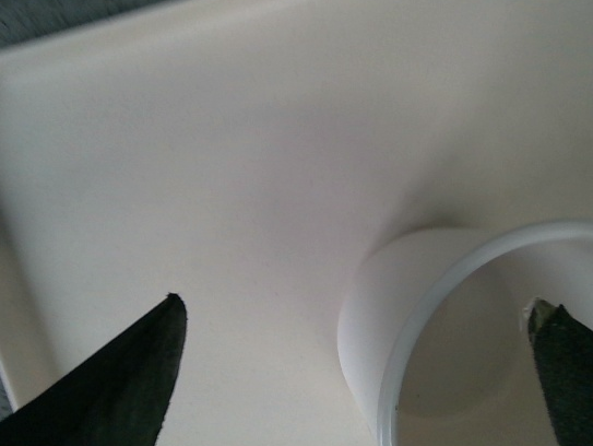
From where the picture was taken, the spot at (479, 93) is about 20 cm away.
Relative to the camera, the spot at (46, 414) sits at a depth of 6 cm.
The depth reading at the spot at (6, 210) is 19 cm.
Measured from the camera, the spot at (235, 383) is 19 cm away.
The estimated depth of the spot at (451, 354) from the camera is 19 cm.
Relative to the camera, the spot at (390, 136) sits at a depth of 20 cm.
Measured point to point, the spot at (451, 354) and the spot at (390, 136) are 10 cm apart.
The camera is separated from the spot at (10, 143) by 19 cm.
